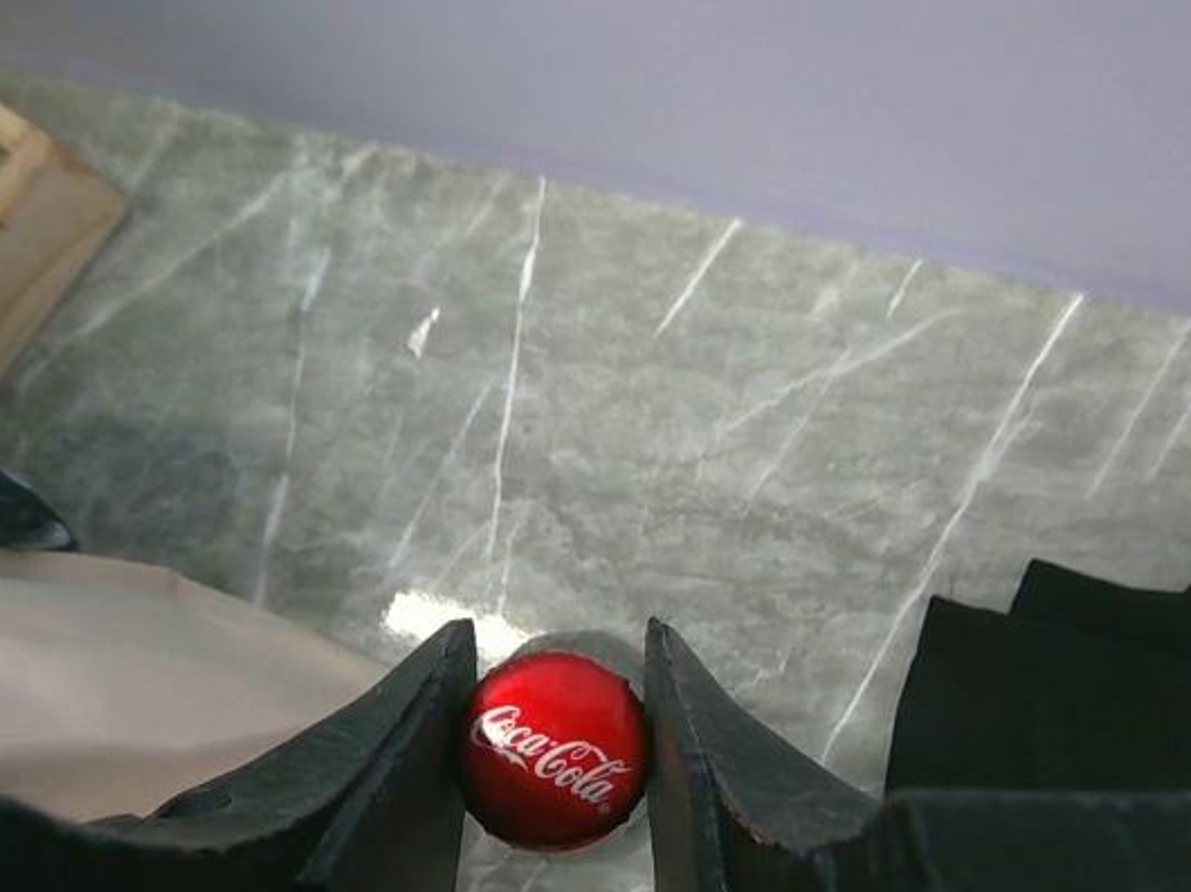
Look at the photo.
**Question:** With the gripper opened to 10 mm, will the red cap fit between the fingers?
**Answer:** nope

**Question:** camera to the red cap distance pls
**Answer:** 117 mm

